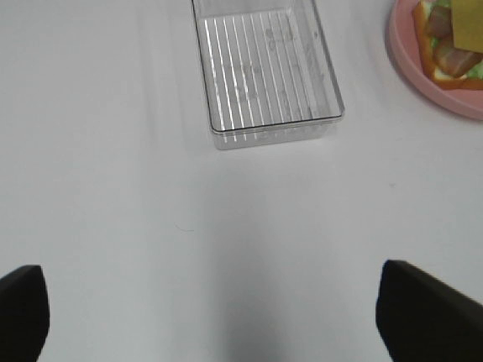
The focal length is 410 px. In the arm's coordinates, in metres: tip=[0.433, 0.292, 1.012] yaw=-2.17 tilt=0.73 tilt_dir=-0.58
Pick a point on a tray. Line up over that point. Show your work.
Tray: pixel (268, 70)
Where the gripper would land: (211, 325)
Offset right in the image ≈ 0.063 m
Offset up in the image ≈ 0.278 m
Image right, in the arm's axes = (cos(yaw), sin(yaw)) = (cos(-2.17), sin(-2.17)) = (-0.564, -0.826)
Image up, in the arm's axes = (-sin(yaw), cos(yaw)) = (0.826, -0.564)
Move = offset right × image right + offset up × image up = 0.063 × (-0.564, -0.826) + 0.278 × (0.826, -0.564) = (0.194, -0.209) m
New position = tip + move = (0.433, 0.292) + (0.194, -0.209) = (0.627, 0.083) m
Length of the move = √(0.194² + (-0.209)²) = 0.285 m
Lined up already (within 0.02 m)? 0.285 ≥ 0.02, so no
